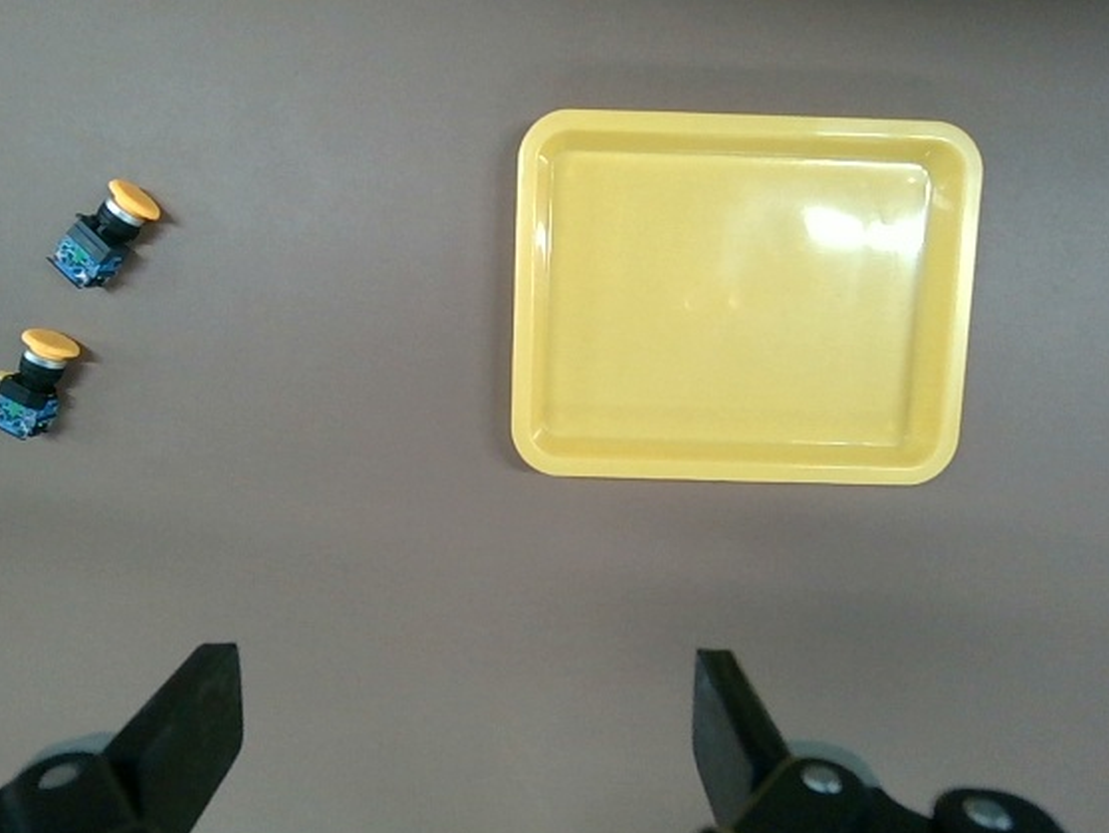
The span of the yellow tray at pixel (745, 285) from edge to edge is 0.33 m.
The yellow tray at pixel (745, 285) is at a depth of 0.59 m.
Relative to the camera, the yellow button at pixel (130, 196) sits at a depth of 0.56 m.
